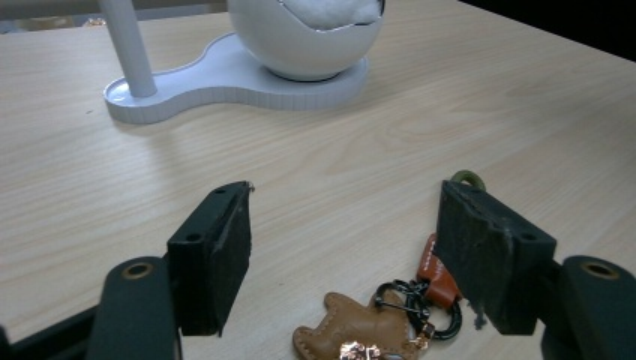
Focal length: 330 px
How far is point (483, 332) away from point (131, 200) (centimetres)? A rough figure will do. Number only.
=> 20
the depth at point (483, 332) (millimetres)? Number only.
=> 152
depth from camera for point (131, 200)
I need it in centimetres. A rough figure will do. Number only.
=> 19
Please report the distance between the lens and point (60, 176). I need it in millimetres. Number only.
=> 203
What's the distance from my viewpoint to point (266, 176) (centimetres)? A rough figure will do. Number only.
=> 22
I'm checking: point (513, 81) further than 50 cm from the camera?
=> No.
